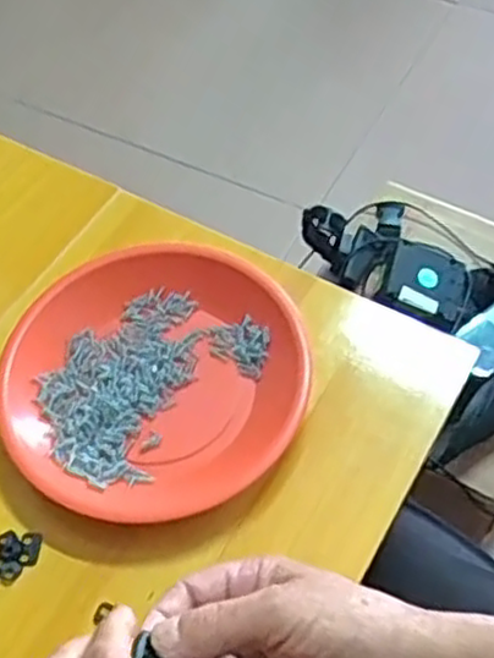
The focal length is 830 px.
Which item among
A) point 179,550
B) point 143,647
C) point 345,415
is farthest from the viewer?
point 345,415

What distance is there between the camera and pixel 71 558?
0.49 metres

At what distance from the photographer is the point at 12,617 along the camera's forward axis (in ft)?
1.55

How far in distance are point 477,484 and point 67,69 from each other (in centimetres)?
112.2

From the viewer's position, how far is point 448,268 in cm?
86.6

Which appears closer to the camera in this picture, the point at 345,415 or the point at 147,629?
the point at 147,629

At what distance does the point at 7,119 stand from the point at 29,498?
1.21 m

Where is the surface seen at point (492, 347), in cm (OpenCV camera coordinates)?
(24.0, 1.7, 81.8)

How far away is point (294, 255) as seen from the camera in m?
0.93

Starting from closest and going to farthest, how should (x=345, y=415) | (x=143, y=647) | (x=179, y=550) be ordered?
(x=143, y=647), (x=179, y=550), (x=345, y=415)

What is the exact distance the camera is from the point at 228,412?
532 mm

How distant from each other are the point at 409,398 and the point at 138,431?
174 millimetres

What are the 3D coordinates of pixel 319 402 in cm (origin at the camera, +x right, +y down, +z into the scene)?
(4.7, 4.7, 53.9)

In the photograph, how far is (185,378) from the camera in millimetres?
543

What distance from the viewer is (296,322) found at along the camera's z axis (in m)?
0.55

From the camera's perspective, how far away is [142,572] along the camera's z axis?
0.48 m

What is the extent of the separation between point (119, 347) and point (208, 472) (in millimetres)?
108

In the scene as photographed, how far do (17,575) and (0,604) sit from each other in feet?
0.06

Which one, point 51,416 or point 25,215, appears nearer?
point 51,416

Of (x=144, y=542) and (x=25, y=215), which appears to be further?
(x=25, y=215)

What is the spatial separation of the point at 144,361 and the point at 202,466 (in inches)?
3.20

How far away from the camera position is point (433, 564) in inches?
21.41

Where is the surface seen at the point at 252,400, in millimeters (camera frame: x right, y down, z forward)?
(3, 45, 534)
